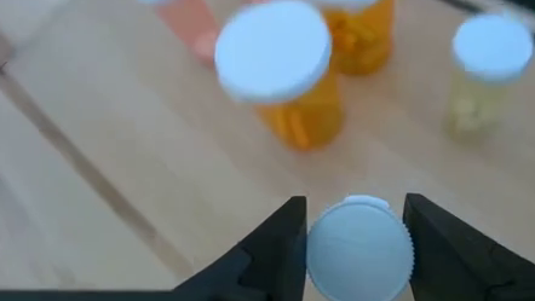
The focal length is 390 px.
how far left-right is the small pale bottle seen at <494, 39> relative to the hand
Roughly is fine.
52 millimetres right to line up with the small pale bottle seen at <494, 39>.
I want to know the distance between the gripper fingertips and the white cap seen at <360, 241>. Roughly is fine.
Around 19 millimetres to the white cap seen at <360, 241>.
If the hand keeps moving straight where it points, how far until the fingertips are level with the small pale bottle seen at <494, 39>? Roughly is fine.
Roughly 45 millimetres.
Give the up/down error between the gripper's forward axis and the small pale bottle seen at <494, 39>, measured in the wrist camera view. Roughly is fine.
Moving 43 millimetres up aligns it.
